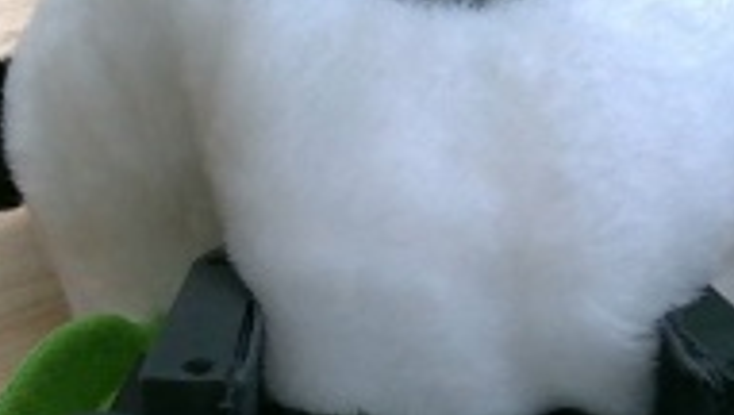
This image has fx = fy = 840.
Distance between the little green leaf at [48, 390] and the white fur at [455, 163] please -> 6.7 centimetres.
Work out how far the spot at pixel [497, 167] is from the camera's viewpoint. -> 7.8 centimetres.
What depth would a depth sensor at the camera report for the white fur at [455, 163]? -> 7.9 centimetres.
Can you tell if the spot at pixel [489, 78] is closer to the camera than the little green leaf at [48, 390]? (Y/N) -> Y.
How far into the scene is the spot at pixel [255, 405], counting from the camera? -> 8.1 centimetres.
Work out how far the spot at pixel [217, 5] is from the camera's viewpoint. -> 8.5 centimetres.
how far away is the spot at pixel [551, 309] from the camera in this shot -> 8.1 centimetres.
At what distance from the camera does the spot at pixel [343, 155] appear? -> 8.0 centimetres.
